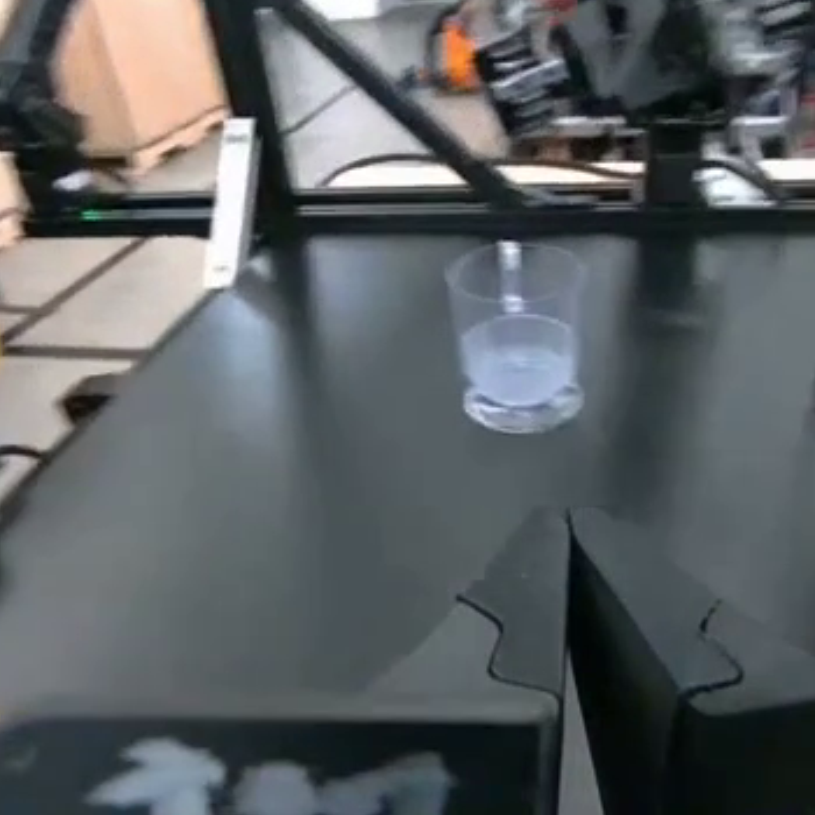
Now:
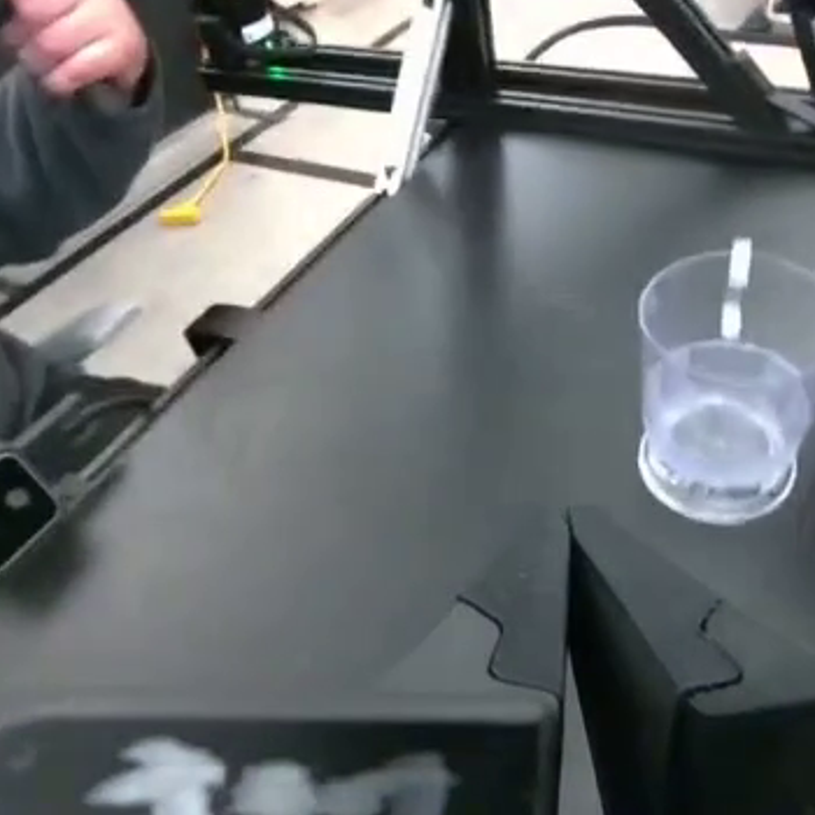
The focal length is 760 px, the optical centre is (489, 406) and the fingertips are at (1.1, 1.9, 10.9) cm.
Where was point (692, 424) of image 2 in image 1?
[501, 373]
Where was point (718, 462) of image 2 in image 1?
[523, 387]
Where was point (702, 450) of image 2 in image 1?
[510, 380]
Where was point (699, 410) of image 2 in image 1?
[504, 365]
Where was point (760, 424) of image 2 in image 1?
[545, 368]
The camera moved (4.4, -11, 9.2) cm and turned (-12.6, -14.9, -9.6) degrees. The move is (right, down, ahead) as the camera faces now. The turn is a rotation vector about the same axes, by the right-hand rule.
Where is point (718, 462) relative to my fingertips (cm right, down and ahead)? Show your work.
Same point in image 1: (523, 387)
Lens distortion: small
Without the rotation = (523, 387) rotated by (12.6, 14.9, 9.6) degrees = (750, 235)
Parallax in y = 235 - 462 = -227 px
Pixels from centre = 235 - 406 = -171 px
Depth = (focal length * move down - pixels from centre * move ahead) / parallax = (760 * (-11) - (-171) * 9.2) / (-227) = (-8360 - (-1573.2)) / (-227) = -6786.8 / (-227) = 29.9 cm
Right of the camera = (x - centre x) * depth / focal length = (718 - 489) * 29.9 / 760 = 9.0 cm
Down from the camera = (y - centre y) * depth / focal length = (462 - 406) * 29.9 / 760 = 2.2 cm
Offset = (right, down, depth) - fingertips = (9.0, 2.2, 29.9) - (1.1, 1.9, 10.9) = (7.9, 0.3, 19.0) cm
Between the fingers? no
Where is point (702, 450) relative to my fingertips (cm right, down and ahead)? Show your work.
Same point in image 1: (510, 380)
Lens distortion: small
Without the rotation = (510, 380) rotated by (12.6, 14.9, 9.6) degrees = (737, 225)
Parallax in y = 225 - 450 = -225 px
Pixels from centre = 225 - 406 = -181 px
Depth = (focal length * move down - pixels from centre * move ahead) / parallax = (760 * (-11) - (-181) * 9.2) / (-225) = (-8360 - (-1665.2)) / (-225) = -6694.8 / (-225) = 29.8 cm
Right of the camera = (x - centre x) * depth / focal length = (702 - 489) * 29.8 / 760 = 8.4 cm
Down from the camera = (y - centre y) * depth / focal length = (450 - 406) * 29.8 / 760 = 1.7 cm
Offset = (right, down, depth) - fingertips = (8.4, 1.7, 29.8) - (1.1, 1.9, 10.9) = (7.3, -0.2, 18.9) cm
Between the fingers? no
